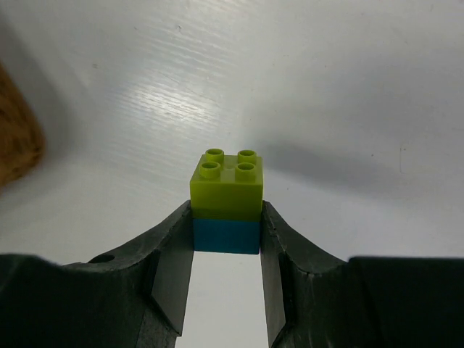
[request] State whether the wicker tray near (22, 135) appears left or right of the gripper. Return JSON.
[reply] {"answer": "left"}
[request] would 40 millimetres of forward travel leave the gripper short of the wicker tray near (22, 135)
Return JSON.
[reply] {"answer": true}
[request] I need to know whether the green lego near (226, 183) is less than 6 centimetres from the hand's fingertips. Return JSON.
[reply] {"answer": true}
